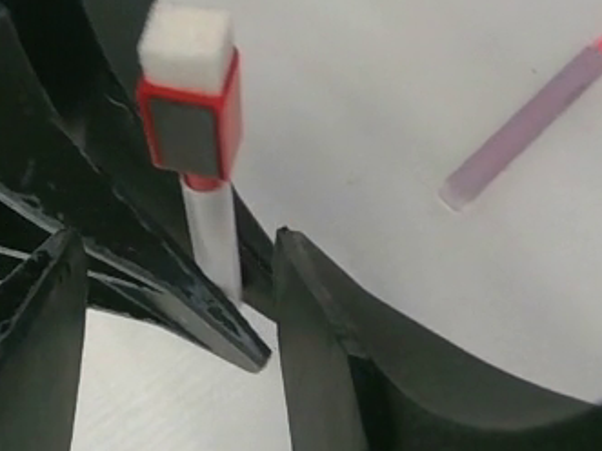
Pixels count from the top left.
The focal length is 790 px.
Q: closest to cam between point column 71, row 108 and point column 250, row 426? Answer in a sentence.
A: Point column 71, row 108 is closer.
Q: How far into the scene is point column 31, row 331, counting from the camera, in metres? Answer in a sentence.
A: I'd estimate 0.093m.
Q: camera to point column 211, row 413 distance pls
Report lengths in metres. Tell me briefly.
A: About 0.303m from the camera.
